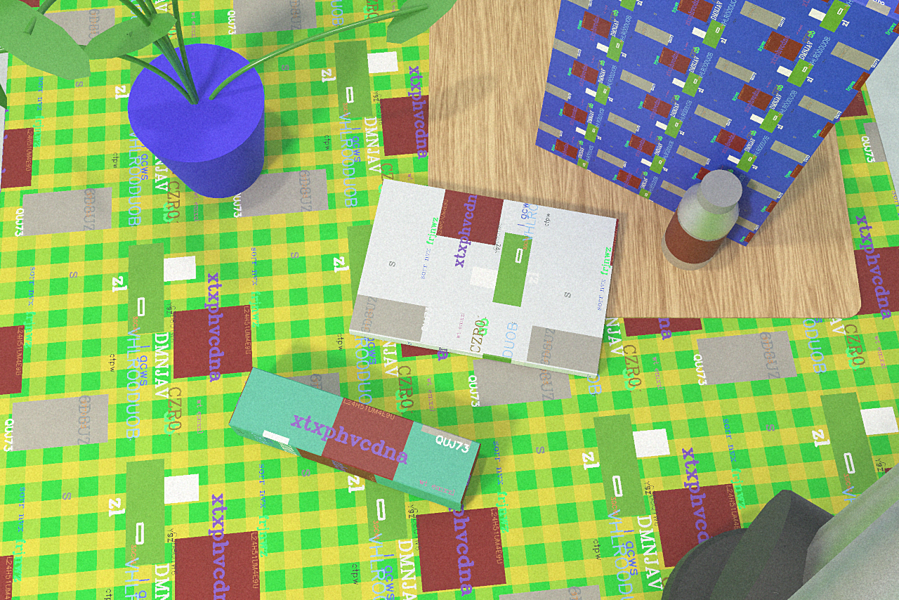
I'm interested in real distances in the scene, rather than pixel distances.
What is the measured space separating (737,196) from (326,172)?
0.34 metres

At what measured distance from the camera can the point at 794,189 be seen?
853mm

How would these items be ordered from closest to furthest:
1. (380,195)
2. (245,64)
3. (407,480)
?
(407,480) → (245,64) → (380,195)

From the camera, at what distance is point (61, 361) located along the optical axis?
799mm

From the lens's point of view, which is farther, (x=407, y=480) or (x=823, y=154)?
(x=823, y=154)

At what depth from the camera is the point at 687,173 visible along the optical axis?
783 mm

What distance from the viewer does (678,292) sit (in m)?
0.82

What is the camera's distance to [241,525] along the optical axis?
2.482ft

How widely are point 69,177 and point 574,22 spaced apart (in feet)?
1.47

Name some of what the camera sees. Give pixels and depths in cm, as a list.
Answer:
- book (487, 278): 81.2 cm

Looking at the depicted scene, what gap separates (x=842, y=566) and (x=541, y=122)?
0.59 m

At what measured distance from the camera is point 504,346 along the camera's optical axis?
79.3 centimetres

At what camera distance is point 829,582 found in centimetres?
28.1

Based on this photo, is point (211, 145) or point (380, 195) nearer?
point (211, 145)

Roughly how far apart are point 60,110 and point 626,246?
19.79 inches

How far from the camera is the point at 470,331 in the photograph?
0.80 m

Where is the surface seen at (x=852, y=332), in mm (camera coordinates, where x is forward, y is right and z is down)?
(812, 325, 26)

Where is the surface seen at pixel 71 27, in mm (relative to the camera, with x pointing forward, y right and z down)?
(906, -340, -245)
